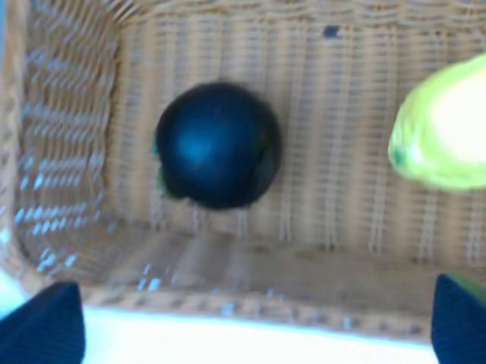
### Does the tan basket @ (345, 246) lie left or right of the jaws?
Right

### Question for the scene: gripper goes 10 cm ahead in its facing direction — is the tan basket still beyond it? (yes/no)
Yes

